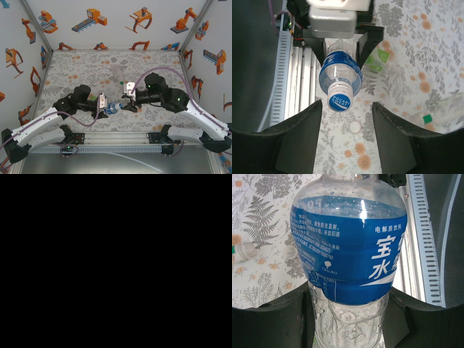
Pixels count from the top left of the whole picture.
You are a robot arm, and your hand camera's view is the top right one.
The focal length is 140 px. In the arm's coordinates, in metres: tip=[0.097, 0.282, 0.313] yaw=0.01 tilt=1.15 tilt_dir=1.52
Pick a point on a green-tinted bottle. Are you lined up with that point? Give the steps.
Green-tinted bottle: pixel (377, 60)
Going straight down, the gripper lands at: (345, 106)
Error right in the picture ≈ 0.122 m
Error up in the picture ≈ 0.178 m
Picture right, in the arm's axes = (cos(yaw), sin(yaw)) = (cos(0.01), sin(0.01)) = (1.000, 0.010)
Picture up, in the arm's axes = (-sin(yaw), cos(yaw)) = (-0.010, 1.000)
Move = error right · picture right + error up · picture up = 0.122 · (1.000, 0.010) + 0.178 · (-0.010, 1.000) = (0.120, 0.179) m
New position = tip + move = (0.097, 0.282) + (0.120, 0.179) = (0.217, 0.461) m
Length of the move = √(0.120² + 0.179²) = 0.216 m
Lined up (within 0.02 m)? 0.216 ≥ 0.02, so no
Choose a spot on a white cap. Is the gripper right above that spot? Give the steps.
White cap: pixel (355, 126)
Going straight down, the gripper lands at: (345, 106)
Error right in the picture ≈ 0.062 m
Error up in the picture ≈ -0.022 m
Picture right, in the arm's axes = (cos(yaw), sin(yaw)) = (cos(0.01), sin(0.01)) = (1.000, 0.010)
Picture up, in the arm's axes = (-sin(yaw), cos(yaw)) = (-0.010, 1.000)
Move = error right · picture right + error up · picture up = 0.062 · (1.000, 0.010) + (-0.022) · (-0.010, 1.000) = (0.062, -0.021) m
New position = tip + move = (0.097, 0.282) + (0.062, -0.021) = (0.159, 0.261) m
Length of the move = √(0.062² + (-0.021)²) = 0.065 m
Lined up (within 0.02 m)? 0.065 ≥ 0.02, so no
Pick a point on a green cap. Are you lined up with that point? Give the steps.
Green cap: pixel (427, 118)
Going straight down, the gripper lands at: (345, 106)
Error right in the picture ≈ 0.275 m
Error up in the picture ≈ 0.002 m
Picture right, in the arm's axes = (cos(yaw), sin(yaw)) = (cos(0.01), sin(0.01)) = (1.000, 0.010)
Picture up, in the arm's axes = (-sin(yaw), cos(yaw)) = (-0.010, 1.000)
Move = error right · picture right + error up · picture up = 0.275 · (1.000, 0.010) + 0.002 · (-0.010, 1.000) = (0.275, 0.005) m
New position = tip + move = (0.097, 0.282) + (0.275, 0.005) = (0.372, 0.287) m
Length of the move = √(0.275² + 0.005²) = 0.275 m
Lined up (within 0.02 m)? 0.275 ≥ 0.02, so no
